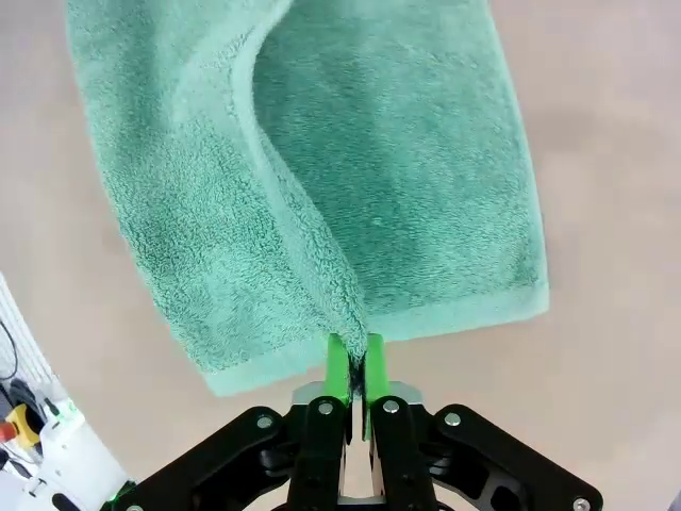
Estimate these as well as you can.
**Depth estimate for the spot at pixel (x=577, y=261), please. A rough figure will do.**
Approximately 18 centimeters.

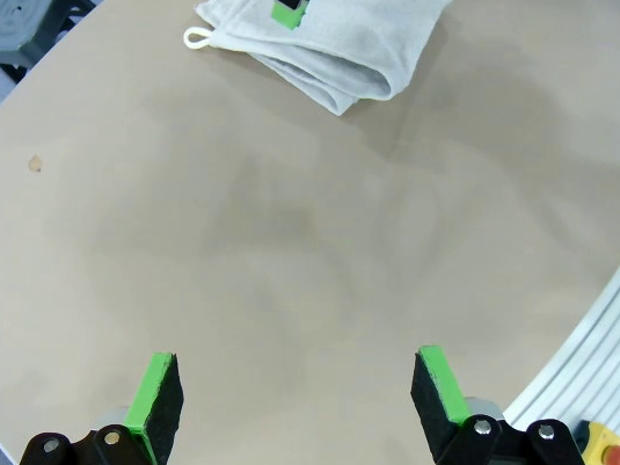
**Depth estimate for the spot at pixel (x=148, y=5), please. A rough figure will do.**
Approximately 38 centimeters.

